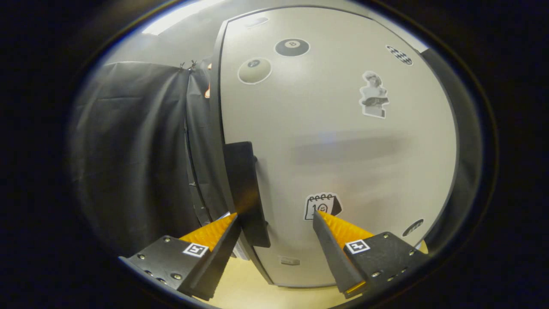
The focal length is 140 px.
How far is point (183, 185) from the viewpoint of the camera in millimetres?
792

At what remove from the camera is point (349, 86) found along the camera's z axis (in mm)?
147

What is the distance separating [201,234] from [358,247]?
127mm

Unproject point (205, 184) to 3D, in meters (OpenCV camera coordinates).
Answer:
(-0.484, 0.186, 0.846)

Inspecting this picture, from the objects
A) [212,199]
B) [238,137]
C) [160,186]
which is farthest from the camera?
[212,199]

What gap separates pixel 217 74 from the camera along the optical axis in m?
0.206

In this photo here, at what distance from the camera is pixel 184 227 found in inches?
28.47

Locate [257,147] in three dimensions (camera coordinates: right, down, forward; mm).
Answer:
(-30, -22, 206)

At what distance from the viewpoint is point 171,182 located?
2.369 feet

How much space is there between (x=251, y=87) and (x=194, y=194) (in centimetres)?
93.6

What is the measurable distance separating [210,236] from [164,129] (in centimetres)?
95.5

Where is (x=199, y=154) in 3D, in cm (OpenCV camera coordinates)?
(-50.9, -4.0, 81.8)

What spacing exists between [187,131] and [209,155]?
276 mm

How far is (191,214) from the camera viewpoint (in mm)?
801

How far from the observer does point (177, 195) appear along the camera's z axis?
2.444 feet

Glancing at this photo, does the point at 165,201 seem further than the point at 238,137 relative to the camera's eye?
Yes

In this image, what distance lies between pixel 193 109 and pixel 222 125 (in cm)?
84.3

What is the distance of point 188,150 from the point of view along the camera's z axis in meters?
0.826

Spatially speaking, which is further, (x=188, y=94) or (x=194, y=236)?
(x=188, y=94)

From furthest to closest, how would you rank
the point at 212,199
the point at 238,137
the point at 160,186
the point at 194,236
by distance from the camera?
the point at 212,199
the point at 160,186
the point at 238,137
the point at 194,236

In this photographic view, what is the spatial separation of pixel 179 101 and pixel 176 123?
196 millimetres

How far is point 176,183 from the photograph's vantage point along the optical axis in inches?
29.44
